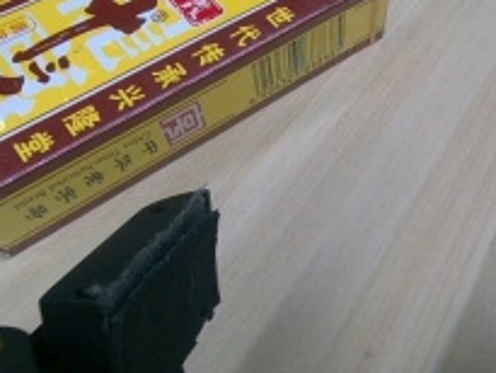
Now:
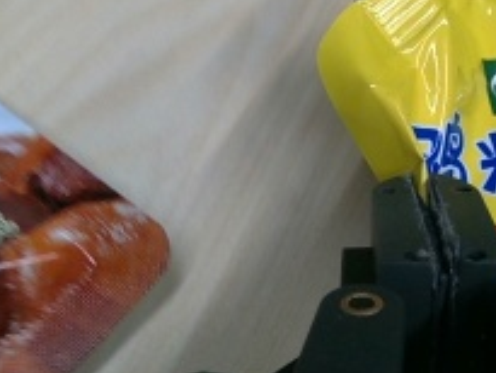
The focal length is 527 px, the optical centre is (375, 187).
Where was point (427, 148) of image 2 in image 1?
out of view
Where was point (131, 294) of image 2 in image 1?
out of view
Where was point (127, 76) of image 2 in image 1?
out of view
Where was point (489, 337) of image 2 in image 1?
on the gripper
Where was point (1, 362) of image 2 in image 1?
out of view
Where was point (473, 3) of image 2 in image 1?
out of view
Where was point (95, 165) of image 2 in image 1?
out of view
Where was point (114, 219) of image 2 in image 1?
out of view
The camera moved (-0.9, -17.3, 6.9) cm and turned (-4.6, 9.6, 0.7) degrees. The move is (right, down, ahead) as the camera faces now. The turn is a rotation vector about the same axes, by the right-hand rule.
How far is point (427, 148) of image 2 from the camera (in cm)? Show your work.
Match in image 1: out of view, so can't triangulate
Estimated depth ≈ 11.4 cm
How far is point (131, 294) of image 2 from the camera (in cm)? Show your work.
Match in image 1: out of view, so can't triangulate
Estimated depth ≈ 12.0 cm
